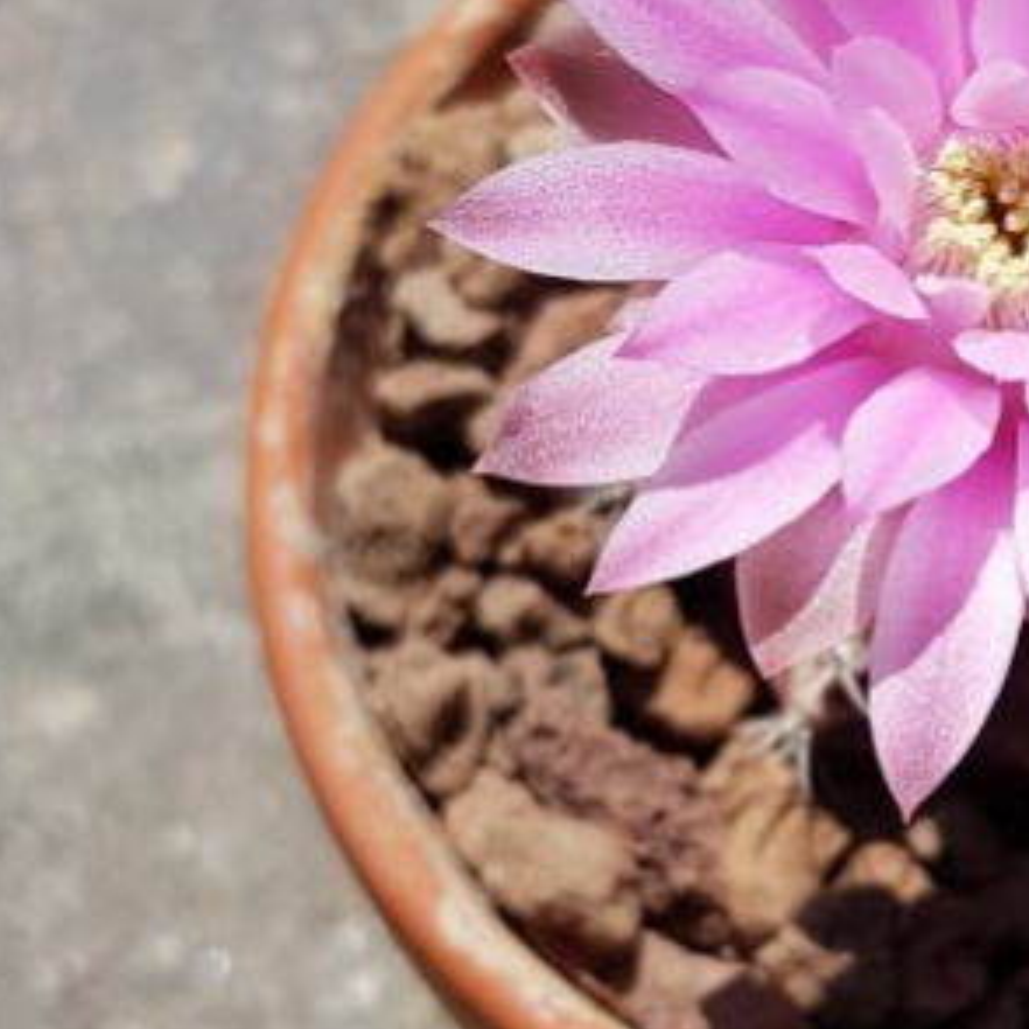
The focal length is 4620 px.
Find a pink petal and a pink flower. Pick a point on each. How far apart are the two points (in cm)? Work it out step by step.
Pink petal: at (617, 211), depth ≈ 26.1 cm
Pink flower: at (985, 232), depth ≈ 26.7 cm
Offset across the image ≈ 2.1 cm
Depth offset = 26.7 - 26.1 = 0.6 cm
Straight-line distance = sqrt(offset across the image^2 + depth offset^2) = sqrt(2.1^2 + 0.6^2) = 2.2 cm
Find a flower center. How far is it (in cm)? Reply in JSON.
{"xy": [1006, 222], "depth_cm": 26.8}
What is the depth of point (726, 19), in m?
0.263
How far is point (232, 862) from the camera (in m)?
0.370
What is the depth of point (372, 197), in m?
0.320
